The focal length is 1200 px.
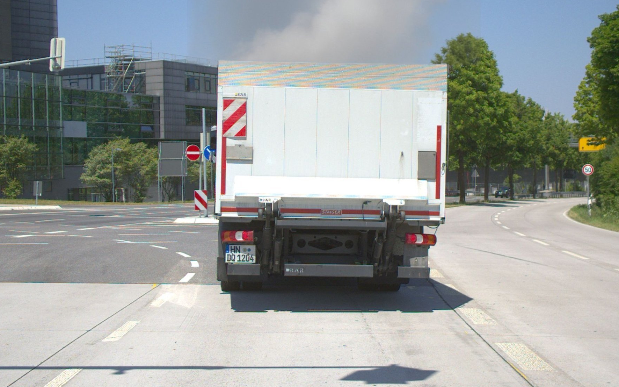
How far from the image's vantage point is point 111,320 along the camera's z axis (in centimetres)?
1253

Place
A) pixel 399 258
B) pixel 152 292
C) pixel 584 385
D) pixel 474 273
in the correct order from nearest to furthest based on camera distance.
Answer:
1. pixel 584 385
2. pixel 399 258
3. pixel 152 292
4. pixel 474 273

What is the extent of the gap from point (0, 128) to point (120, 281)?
212 ft

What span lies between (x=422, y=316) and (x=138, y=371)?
473 centimetres

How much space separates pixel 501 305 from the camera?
47.9 ft

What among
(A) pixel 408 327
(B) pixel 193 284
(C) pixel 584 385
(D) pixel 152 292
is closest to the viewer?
(C) pixel 584 385

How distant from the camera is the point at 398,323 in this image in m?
12.6

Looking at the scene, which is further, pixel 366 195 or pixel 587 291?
pixel 587 291

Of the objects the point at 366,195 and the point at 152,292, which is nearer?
the point at 366,195

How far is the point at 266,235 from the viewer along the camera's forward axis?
15.1 m

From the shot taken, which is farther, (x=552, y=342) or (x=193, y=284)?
(x=193, y=284)

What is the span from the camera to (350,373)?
937cm

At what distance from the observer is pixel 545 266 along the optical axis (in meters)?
21.5

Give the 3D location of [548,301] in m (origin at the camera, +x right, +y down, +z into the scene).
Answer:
(3.03, 1.36, 15.20)

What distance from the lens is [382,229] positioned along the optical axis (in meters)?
12.8

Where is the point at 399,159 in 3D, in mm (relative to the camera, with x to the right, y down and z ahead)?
(956, -355, 12744)

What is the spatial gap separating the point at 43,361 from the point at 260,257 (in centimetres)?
354

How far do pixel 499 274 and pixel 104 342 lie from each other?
33.0ft

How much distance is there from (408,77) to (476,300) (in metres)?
3.57

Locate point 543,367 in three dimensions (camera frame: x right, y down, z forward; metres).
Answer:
(1.91, 1.41, 9.79)

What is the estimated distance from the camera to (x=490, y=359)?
10.2 meters

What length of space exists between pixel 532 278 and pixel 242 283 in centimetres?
586

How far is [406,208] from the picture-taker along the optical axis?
12662 mm
